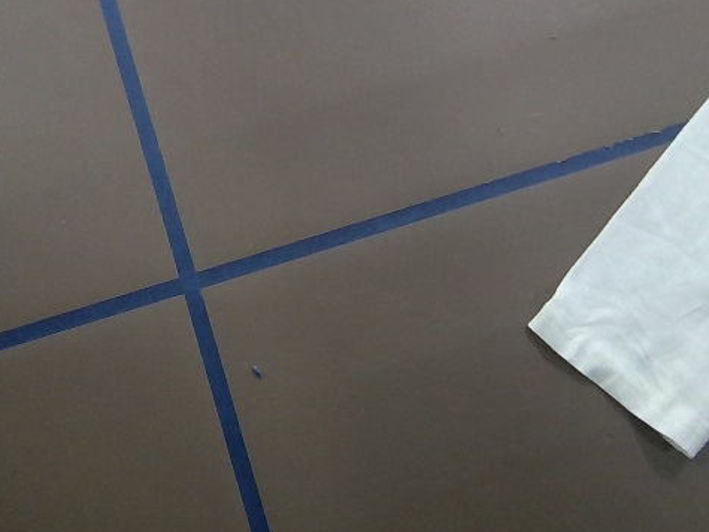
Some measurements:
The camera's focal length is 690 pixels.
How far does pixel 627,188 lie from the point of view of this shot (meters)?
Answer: 0.421 meters
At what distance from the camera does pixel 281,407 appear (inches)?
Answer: 15.7 inches
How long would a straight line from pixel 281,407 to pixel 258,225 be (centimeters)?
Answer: 10.6 centimeters
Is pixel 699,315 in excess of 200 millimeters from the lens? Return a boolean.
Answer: true
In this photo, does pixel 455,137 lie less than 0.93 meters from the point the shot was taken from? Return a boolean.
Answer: true
